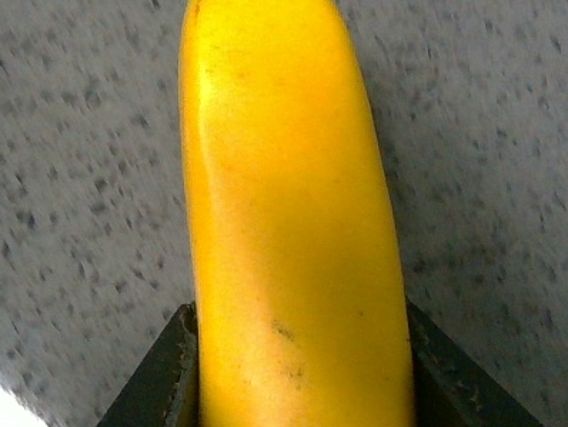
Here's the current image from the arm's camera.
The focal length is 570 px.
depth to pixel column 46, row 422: 111 mm
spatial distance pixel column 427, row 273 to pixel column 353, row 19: 63 mm
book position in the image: Book not visible
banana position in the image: column 290, row 226
